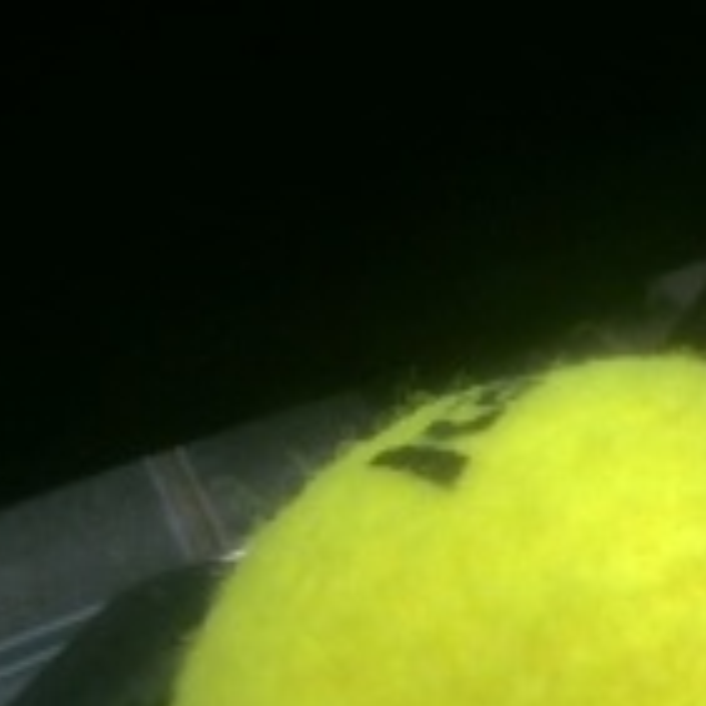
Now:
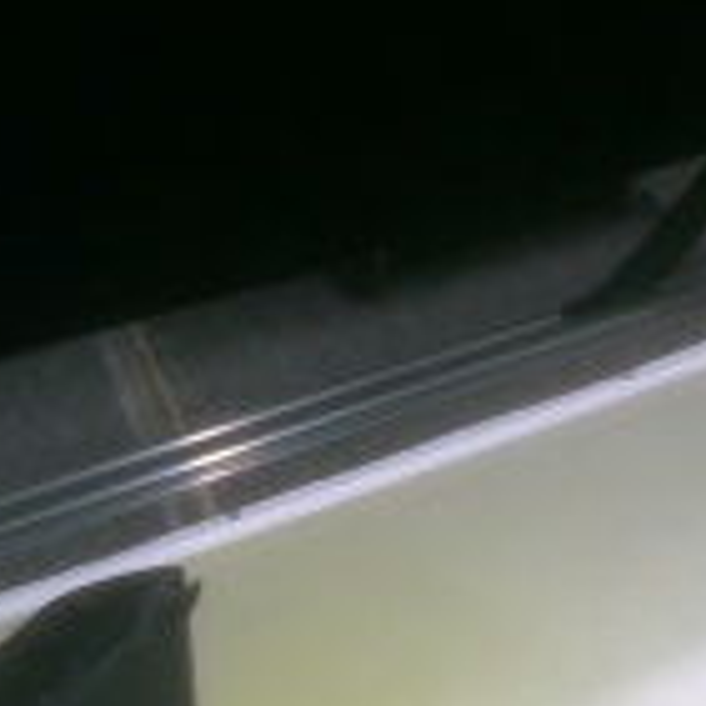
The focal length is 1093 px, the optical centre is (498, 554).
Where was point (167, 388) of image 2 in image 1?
[212, 506]
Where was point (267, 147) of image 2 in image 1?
[301, 276]
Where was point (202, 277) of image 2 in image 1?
[243, 400]
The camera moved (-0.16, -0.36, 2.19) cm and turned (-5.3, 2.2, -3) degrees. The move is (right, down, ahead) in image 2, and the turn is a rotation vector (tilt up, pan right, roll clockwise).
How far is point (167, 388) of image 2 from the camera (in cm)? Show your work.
In image 1: (212, 506)
Lens distortion: small
Corrected for the turn = (212, 506) rotated by (5.3, -2.2, 3) degrees = (169, 387)
Parallax in x = 169 - 167 = 2 px, too small to triangulate
Depth by eye ≈ 128.1 cm
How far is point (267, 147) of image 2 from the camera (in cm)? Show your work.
In image 1: (301, 276)
Lens distortion: small
Corrected for the turn = (301, 276) rotated by (5.3, -2.2, 3) degrees = (269, 151)
Parallax in y = 151 - 147 = 4 px, too small to triangulate
Depth by eye ≈ 104.1 cm
